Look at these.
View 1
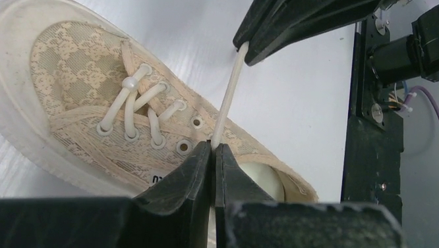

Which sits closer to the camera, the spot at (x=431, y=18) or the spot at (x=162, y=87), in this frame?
The spot at (x=162, y=87)
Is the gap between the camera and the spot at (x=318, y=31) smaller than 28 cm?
Yes
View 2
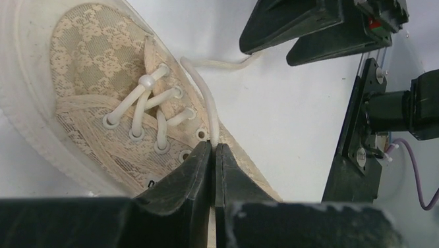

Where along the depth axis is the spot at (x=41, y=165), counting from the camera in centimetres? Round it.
18 cm
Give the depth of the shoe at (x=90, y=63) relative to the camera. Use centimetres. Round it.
17 cm
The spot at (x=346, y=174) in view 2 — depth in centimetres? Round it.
41 cm
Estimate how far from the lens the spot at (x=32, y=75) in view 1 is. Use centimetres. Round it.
15 cm
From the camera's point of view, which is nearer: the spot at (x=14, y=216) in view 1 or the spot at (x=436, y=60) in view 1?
The spot at (x=14, y=216) in view 1
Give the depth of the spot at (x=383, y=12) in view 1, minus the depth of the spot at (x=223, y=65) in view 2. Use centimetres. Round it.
23 cm
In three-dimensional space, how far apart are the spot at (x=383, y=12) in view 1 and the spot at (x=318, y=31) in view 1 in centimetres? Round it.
43 cm
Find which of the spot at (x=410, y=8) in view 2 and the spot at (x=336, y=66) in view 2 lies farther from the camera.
The spot at (x=410, y=8) in view 2
